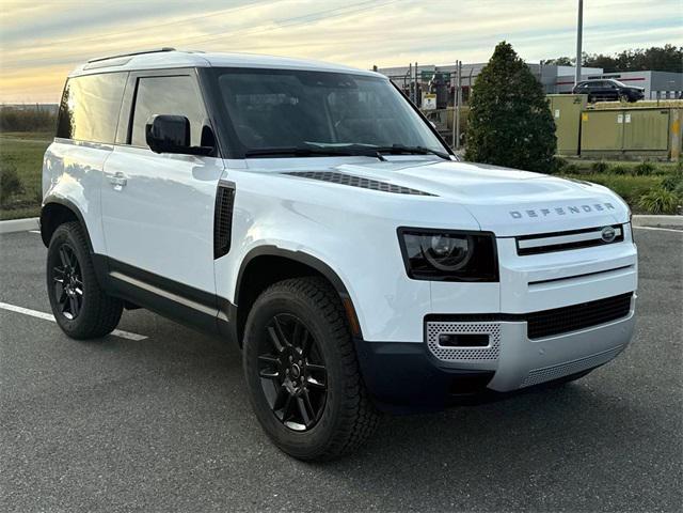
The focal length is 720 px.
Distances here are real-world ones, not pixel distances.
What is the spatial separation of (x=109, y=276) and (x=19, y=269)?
13.0ft

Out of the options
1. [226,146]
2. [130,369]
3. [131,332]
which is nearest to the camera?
[226,146]

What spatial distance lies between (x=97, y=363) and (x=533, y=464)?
10.1 feet

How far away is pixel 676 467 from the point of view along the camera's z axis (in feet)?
11.4

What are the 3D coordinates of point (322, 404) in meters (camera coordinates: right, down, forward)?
(-0.09, 0.70, 3.40)

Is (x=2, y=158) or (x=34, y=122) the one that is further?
(x=34, y=122)

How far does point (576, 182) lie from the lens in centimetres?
397

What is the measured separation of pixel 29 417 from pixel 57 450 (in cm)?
56

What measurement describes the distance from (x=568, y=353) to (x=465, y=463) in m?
0.76

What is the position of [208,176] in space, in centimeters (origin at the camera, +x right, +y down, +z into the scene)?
(-73, -44, 397)

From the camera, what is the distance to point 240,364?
5020 millimetres

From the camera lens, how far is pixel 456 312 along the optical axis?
3018 mm

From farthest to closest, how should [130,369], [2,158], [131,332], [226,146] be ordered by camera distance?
[2,158] > [131,332] > [130,369] > [226,146]

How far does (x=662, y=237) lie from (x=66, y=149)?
766 centimetres

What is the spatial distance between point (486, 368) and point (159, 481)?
159 cm

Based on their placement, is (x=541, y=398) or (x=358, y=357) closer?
(x=358, y=357)

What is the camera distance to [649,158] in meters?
19.6

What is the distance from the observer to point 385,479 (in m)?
3.36

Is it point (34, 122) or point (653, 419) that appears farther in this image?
point (34, 122)

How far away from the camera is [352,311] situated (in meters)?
3.14

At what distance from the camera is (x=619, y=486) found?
3.29 metres

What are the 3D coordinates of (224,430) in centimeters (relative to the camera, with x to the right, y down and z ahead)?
(-63, 94, 393)

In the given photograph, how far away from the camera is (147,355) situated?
528 centimetres
